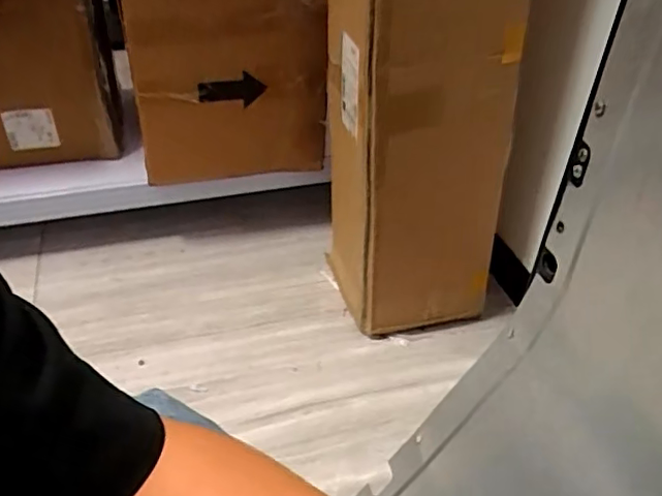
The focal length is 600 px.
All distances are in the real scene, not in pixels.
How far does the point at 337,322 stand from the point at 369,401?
0.487 ft

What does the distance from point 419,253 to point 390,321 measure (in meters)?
0.121

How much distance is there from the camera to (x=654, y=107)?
27.2cm

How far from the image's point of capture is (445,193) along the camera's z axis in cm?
83.2

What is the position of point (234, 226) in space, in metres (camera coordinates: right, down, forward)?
(-0.186, -0.041, 1.152)

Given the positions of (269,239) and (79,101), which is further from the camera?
(269,239)

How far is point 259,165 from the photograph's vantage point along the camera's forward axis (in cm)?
103.0

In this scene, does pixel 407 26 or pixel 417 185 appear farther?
pixel 417 185

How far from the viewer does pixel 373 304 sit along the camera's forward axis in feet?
3.008

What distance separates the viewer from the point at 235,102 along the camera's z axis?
3.051 ft

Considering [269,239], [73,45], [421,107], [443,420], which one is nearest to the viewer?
[443,420]

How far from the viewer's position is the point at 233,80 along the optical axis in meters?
0.916

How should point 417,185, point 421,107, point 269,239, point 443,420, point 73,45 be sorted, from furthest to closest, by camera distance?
point 269,239, point 73,45, point 417,185, point 421,107, point 443,420

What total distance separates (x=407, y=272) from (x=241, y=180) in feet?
1.111

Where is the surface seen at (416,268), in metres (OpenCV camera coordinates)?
(0.129, 0.030, 0.910)

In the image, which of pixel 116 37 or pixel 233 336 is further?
pixel 116 37

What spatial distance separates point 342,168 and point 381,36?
322 mm

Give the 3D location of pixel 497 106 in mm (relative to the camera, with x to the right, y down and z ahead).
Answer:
(214, -182, 775)

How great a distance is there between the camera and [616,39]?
11.07 inches

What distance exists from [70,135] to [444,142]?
2.102 feet

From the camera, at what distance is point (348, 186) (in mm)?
1093

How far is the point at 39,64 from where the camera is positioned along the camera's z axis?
0.925m

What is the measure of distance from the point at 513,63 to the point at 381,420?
50.4 centimetres
